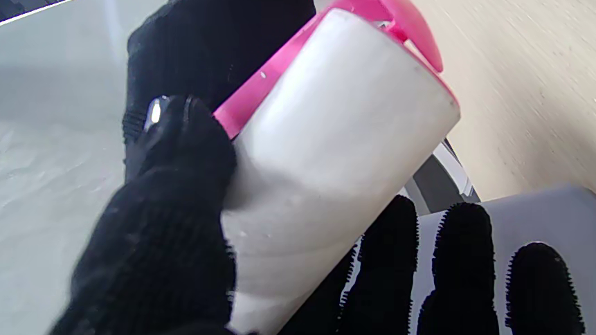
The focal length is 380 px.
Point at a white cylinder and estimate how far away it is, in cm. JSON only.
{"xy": [351, 122], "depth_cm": 8.9}
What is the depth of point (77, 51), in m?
0.860
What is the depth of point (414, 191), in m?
0.684
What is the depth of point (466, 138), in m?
0.507
